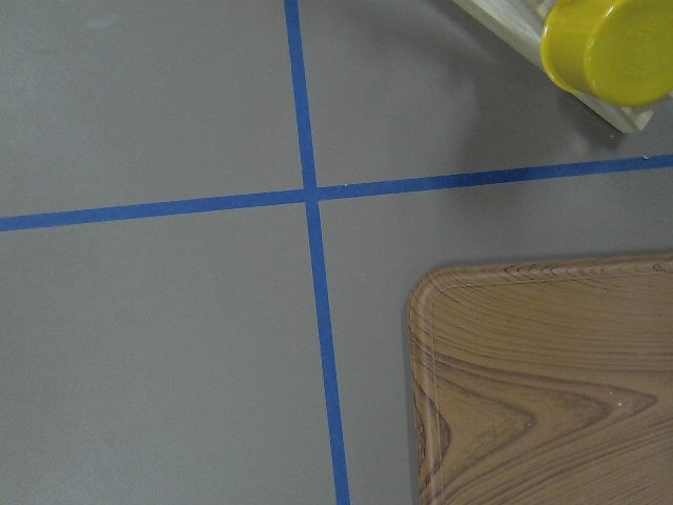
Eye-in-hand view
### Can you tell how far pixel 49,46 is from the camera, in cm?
Estimated at 35.8 cm.

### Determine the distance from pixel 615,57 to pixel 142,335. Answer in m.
Around 0.359 m.

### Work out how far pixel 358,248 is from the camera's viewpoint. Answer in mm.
I'd say 369 mm.

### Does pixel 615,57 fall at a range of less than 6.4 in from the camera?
Nope.

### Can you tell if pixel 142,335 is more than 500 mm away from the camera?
Nope.

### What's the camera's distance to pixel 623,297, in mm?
Roughly 365 mm from the viewpoint.

